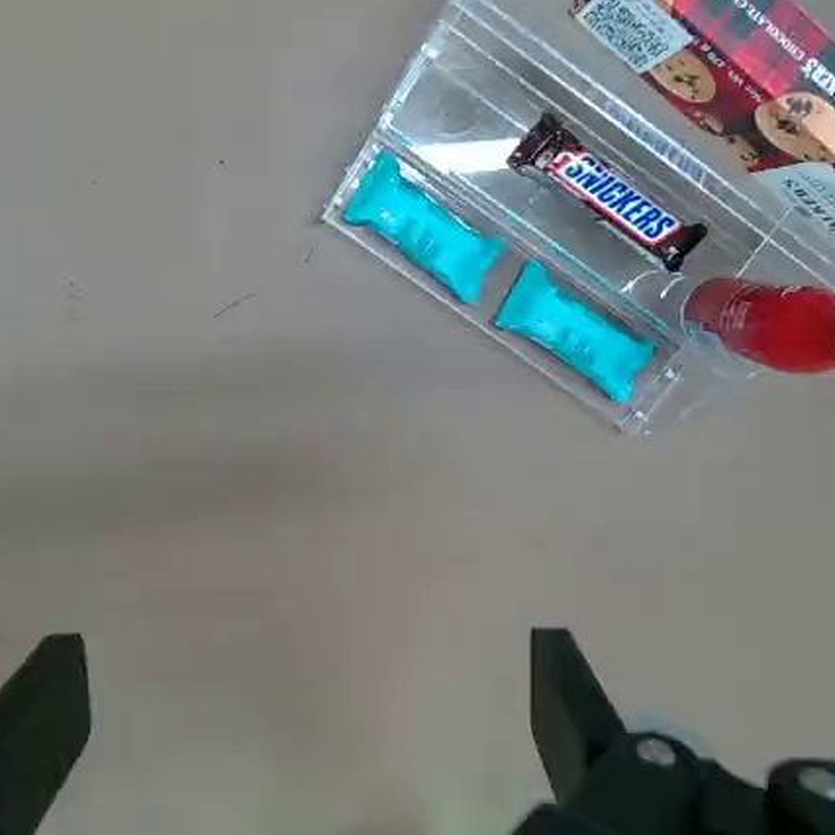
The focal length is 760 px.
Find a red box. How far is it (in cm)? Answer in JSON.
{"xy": [688, 12], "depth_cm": 35.8}
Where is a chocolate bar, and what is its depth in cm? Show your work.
Position in the image: (553, 153)
Opposite edges: (526, 136), (687, 254)
Apparent size = sqrt((687 - 526)**2 + (254 - 136)**2) = 200 px
Physical size ~ 13.5 cm
Depth = focal length * physical size / apparent size = 760 * 13.5 / 200 = 51.3 cm
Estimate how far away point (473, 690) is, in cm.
67.4
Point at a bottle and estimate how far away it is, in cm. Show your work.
Position in the image: (800, 330)
Opposite edges: (798, 371), (807, 287)
Apparent size = sqrt((807 - 798)**2 + (371 - 287)**2) = 84 px
Physical size ~ 4.8 cm
Depth = focal length * physical size / apparent size = 760 * 4.8 / 84 = 43.4 cm
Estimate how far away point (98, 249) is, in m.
0.608
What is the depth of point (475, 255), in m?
0.576
